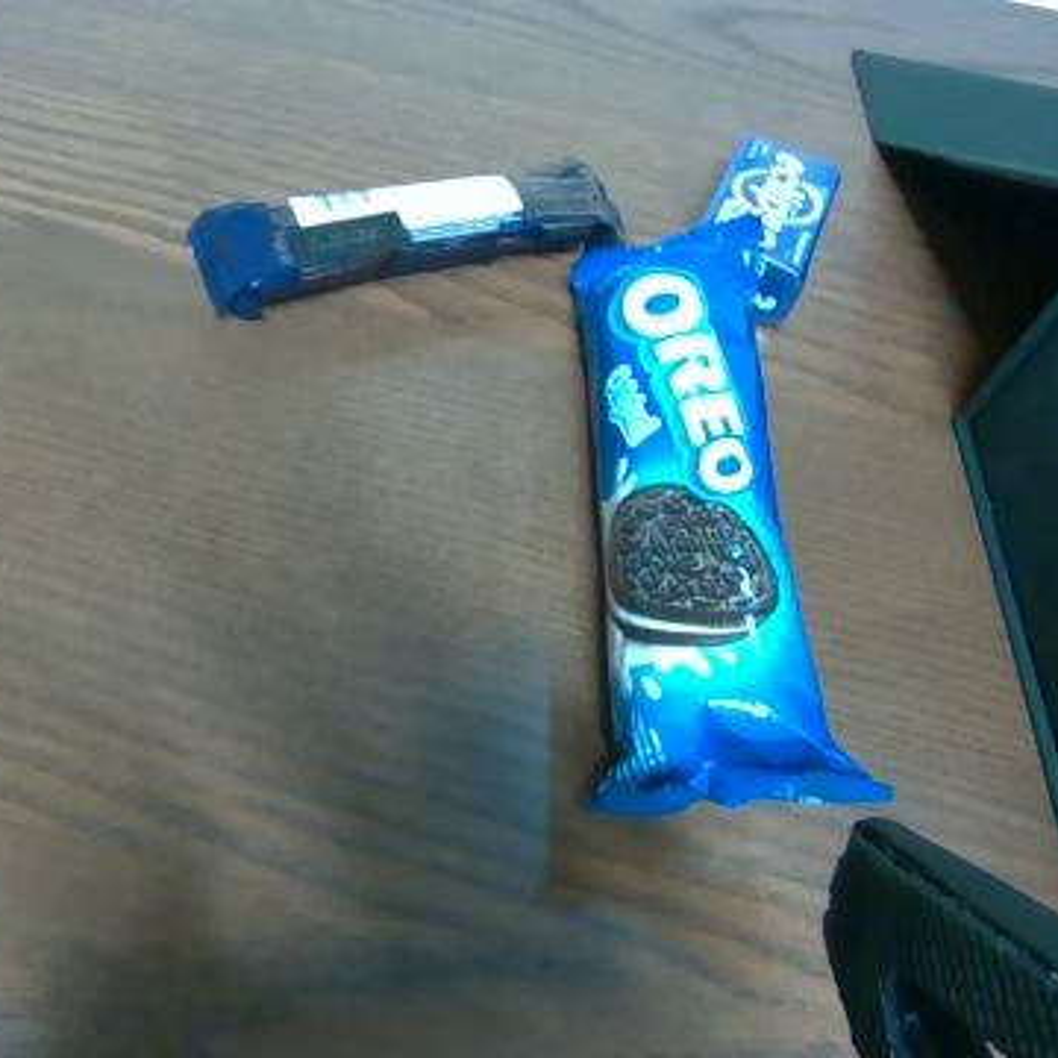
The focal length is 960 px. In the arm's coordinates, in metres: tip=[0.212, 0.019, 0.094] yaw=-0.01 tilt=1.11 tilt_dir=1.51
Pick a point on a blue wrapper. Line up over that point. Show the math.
Blue wrapper: at (715, 695)
Spot straight below the gripper: (317, 1045)
Offset right in the picture ~ 0.075 m
Offset up in the picture ~ 0.060 m
Picture right, in the arm's axes = (cos(yaw), sin(yaw)) = (cos(-0.01), sin(-0.01)) = (1.000, -0.010)
Picture up, in the arm's axes = (-sin(yaw), cos(yaw)) = (0.010, 1.000)
Move = offset right * picture right + offset up * picture up = 0.075 * (1.000, -0.010) + 0.060 * (0.010, 1.000) = (0.076, 0.059) m
New position = tip + move = (0.212, 0.019) + (0.076, 0.059) = (0.288, 0.078) m
Distance to move = sqrt(0.076**2 + 0.059**2) = 0.096 m
Lined up already (within 0.02 m)? 0.096 >= 0.02, so no
